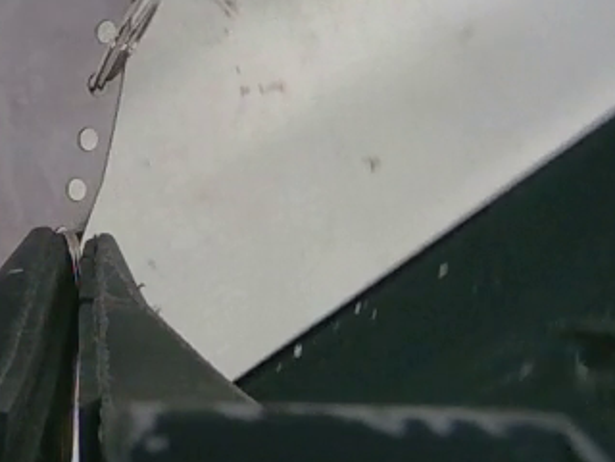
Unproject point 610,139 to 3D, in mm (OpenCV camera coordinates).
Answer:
(102, -33, 319)

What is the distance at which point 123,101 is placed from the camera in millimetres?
228

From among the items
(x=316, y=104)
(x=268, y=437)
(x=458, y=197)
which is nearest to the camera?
(x=268, y=437)

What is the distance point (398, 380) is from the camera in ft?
1.013

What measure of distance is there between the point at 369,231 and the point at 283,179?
0.124ft

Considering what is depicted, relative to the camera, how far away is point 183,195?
0.248 m

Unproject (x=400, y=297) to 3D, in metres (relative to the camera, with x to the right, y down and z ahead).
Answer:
(0.029, 0.022, 0.298)

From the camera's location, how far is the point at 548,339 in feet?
1.098

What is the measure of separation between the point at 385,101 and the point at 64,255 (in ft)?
0.535

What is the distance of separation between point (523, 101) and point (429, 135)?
0.120 feet

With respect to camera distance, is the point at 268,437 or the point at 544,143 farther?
the point at 544,143

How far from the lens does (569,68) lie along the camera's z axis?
301 millimetres

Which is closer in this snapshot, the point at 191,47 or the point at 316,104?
the point at 191,47

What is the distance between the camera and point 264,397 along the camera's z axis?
28.6cm

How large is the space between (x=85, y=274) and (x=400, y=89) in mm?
168

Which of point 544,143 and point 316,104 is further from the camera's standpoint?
point 544,143

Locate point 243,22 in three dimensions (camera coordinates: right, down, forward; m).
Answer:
(-0.018, -0.060, 0.239)

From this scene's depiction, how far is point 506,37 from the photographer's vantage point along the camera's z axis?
0.934 ft

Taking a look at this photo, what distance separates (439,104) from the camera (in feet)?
0.921

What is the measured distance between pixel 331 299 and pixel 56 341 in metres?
0.184

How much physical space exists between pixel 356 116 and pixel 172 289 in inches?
3.09

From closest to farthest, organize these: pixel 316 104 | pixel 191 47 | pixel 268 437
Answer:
pixel 268 437
pixel 191 47
pixel 316 104

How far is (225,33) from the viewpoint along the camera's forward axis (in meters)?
0.237
